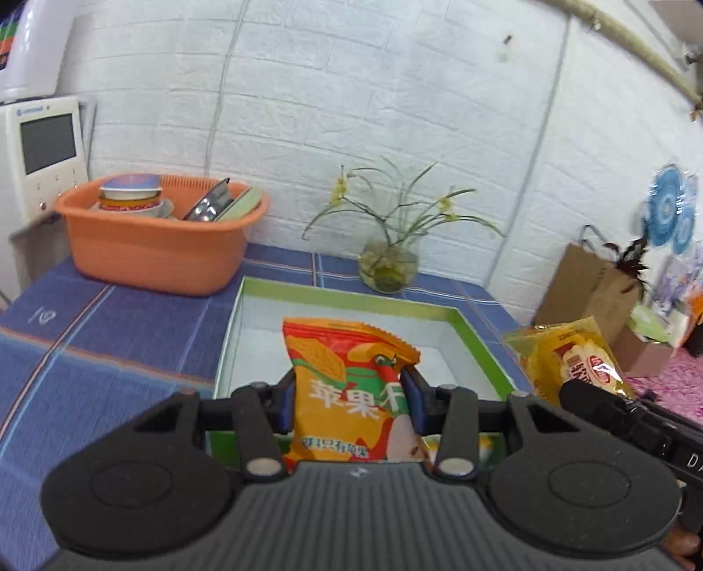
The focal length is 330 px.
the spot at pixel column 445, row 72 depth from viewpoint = 0.51 metres
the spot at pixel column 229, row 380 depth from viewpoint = 0.28 metres
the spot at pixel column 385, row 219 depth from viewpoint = 0.54 metres
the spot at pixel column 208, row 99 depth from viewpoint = 0.47 metres
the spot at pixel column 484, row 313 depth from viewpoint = 0.61 metres
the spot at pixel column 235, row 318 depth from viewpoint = 0.31 metres
